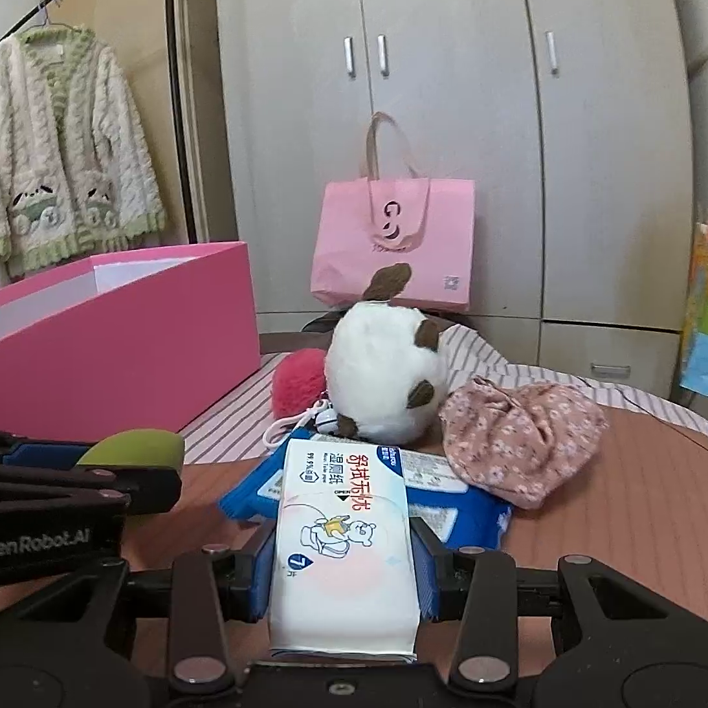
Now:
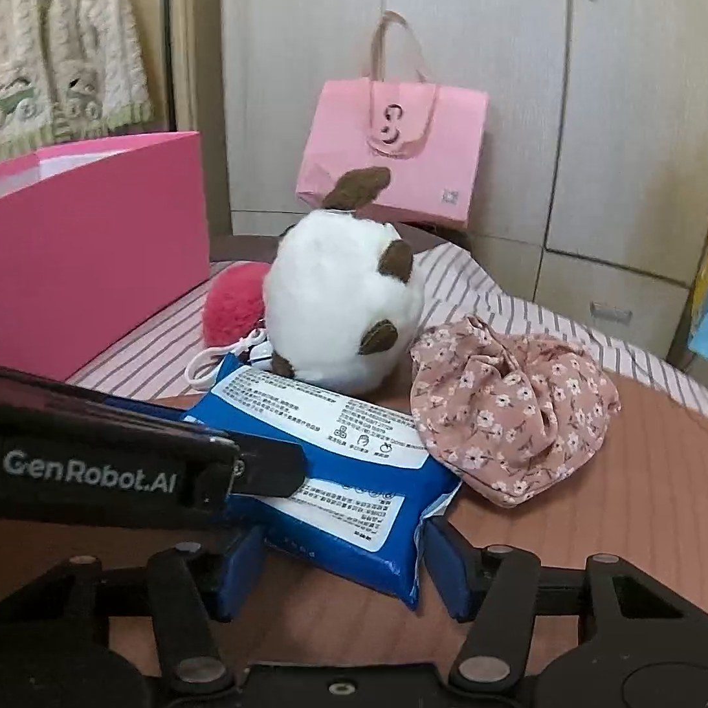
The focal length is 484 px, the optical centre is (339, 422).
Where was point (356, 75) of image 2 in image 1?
[355, 176]
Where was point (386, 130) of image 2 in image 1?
[387, 226]
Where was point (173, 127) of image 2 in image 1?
[192, 235]
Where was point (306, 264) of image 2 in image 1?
[359, 344]
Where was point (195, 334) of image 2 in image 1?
[264, 409]
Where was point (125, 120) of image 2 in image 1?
[142, 228]
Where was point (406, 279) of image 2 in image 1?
[435, 349]
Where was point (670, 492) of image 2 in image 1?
[662, 487]
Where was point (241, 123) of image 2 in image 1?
[251, 229]
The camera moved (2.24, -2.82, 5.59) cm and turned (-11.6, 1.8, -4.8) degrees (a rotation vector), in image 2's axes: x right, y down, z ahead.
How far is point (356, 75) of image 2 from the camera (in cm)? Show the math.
Match in image 1: (355, 176)
Lens distortion: too large to triangulate
Estimated depth: about 75.7 cm
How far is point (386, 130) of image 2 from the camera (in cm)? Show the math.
Match in image 1: (387, 226)
Lens distortion: too large to triangulate
Estimated depth: about 72.8 cm
